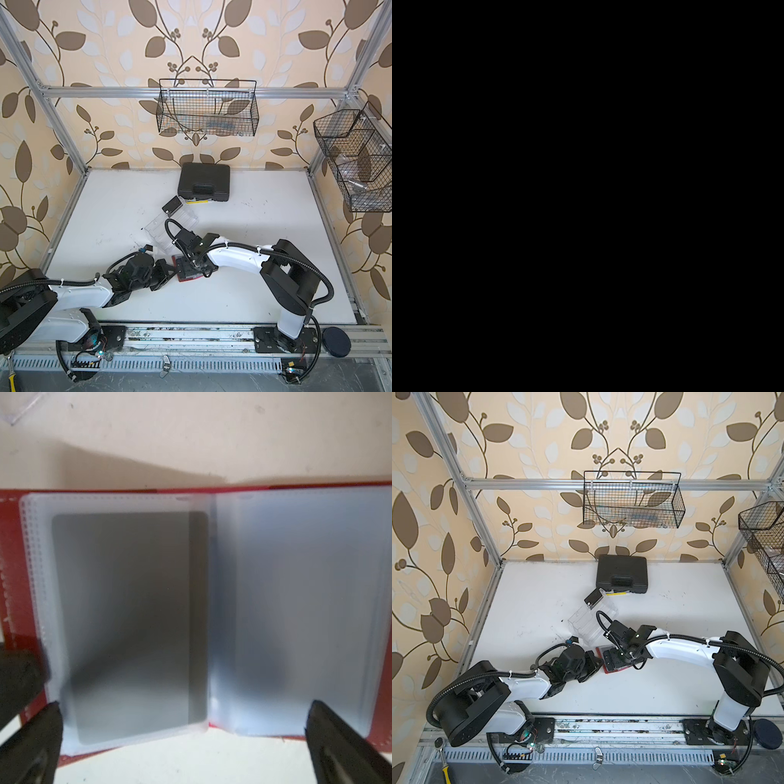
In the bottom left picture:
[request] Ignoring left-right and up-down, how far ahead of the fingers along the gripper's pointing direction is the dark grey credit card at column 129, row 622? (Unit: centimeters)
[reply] 1.1
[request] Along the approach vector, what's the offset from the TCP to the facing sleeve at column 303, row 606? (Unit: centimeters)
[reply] 1.7
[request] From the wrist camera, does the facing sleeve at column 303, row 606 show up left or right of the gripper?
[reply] right
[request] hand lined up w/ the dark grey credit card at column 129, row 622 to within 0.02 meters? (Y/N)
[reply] N
